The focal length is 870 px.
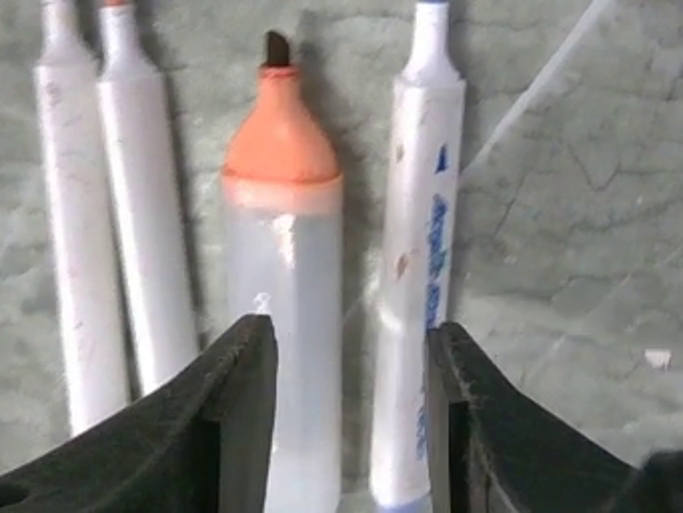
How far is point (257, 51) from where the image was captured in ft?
0.543

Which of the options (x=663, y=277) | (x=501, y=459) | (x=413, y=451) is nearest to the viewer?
(x=501, y=459)

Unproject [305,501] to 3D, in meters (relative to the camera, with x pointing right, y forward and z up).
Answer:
(-0.007, 0.186, -0.052)

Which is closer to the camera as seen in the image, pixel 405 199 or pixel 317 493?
pixel 405 199

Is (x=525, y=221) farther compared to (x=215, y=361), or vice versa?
(x=525, y=221)

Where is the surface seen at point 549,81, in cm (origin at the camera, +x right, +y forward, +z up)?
(3.6, 14.8, 3.0)

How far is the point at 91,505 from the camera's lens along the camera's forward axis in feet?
0.237

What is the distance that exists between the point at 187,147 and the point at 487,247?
0.213 feet

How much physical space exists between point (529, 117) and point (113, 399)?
4.53 inches

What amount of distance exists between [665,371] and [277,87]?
0.290 ft

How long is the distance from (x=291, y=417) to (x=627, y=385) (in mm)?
66

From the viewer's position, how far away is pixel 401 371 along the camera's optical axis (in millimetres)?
169

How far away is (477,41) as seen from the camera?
150 millimetres

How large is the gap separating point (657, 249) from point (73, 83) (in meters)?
0.116

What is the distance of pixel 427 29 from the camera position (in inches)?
5.72

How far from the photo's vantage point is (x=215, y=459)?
9.6 cm

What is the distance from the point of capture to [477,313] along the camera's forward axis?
0.169 meters

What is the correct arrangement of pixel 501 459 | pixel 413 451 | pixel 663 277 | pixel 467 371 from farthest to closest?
pixel 413 451, pixel 663 277, pixel 467 371, pixel 501 459

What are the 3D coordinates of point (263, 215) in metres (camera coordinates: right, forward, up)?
(-0.014, 0.163, 0.008)

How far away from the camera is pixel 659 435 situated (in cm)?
16.4

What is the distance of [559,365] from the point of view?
16.6cm
